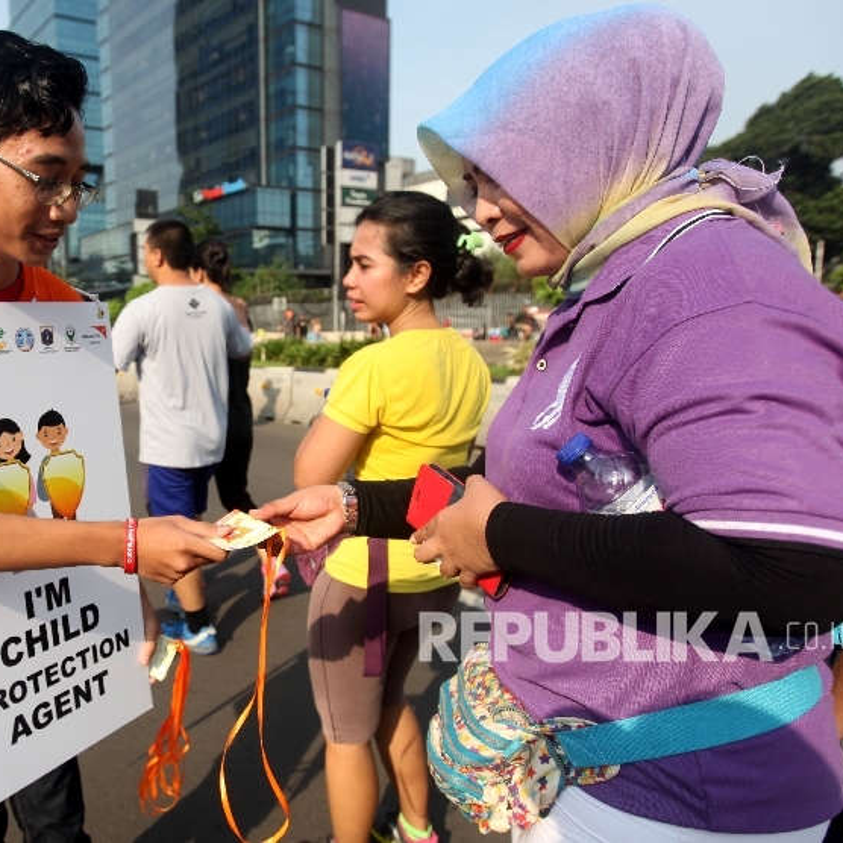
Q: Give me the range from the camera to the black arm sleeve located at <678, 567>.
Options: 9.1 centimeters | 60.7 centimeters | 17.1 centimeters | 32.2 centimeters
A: 60.7 centimeters
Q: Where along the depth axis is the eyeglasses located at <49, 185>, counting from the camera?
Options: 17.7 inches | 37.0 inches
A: 37.0 inches
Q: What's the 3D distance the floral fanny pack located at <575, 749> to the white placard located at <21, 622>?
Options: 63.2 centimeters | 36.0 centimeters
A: 63.2 centimeters
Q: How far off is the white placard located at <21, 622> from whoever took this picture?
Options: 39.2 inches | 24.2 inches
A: 39.2 inches
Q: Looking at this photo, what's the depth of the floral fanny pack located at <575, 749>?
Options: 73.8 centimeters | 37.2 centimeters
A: 73.8 centimeters
